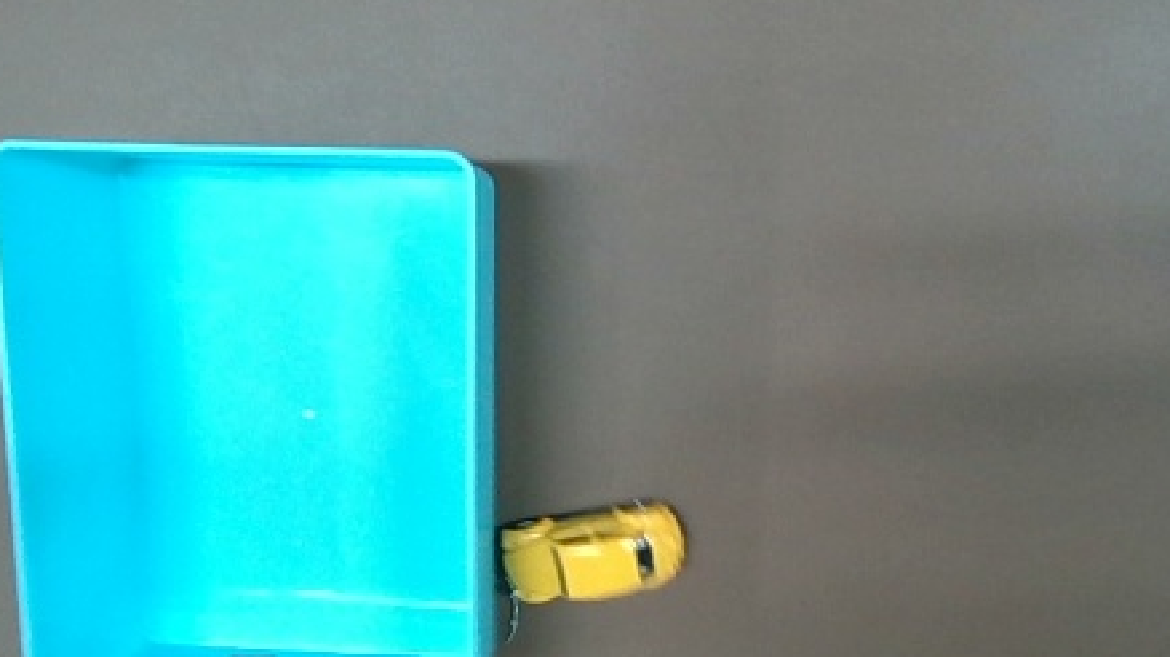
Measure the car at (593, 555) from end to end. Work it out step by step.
Actual span: about 10.8 cm
Edge pixels: (504, 569), (684, 541)
Apparent span = sqrt((684 - 504)^2 + (569 - 541)^2) = 182 px
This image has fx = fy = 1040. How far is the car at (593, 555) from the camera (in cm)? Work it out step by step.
Distance = focal length * actual span / apparent span = 1040 * 10.8 / 182 = 61.7 cm
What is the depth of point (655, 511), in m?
0.61
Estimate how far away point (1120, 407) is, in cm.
60.5
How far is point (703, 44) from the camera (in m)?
0.58
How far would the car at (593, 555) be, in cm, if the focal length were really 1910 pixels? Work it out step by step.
Distance = focal length * actual span / apparent span = 1910 * 10.8 / 182 = 113.3 cm
